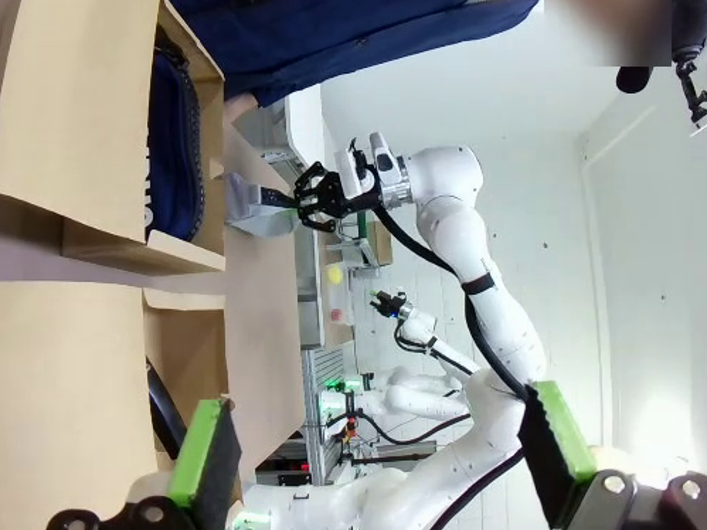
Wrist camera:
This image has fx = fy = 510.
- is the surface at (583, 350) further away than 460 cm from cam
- no
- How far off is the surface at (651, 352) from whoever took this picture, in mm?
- ~2614 mm
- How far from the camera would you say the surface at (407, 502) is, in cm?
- ~95.6 cm
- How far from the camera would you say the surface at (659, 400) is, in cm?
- ~246.7 cm
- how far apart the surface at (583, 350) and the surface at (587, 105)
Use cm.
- ~168.9 cm
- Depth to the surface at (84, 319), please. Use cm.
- ~29.6 cm
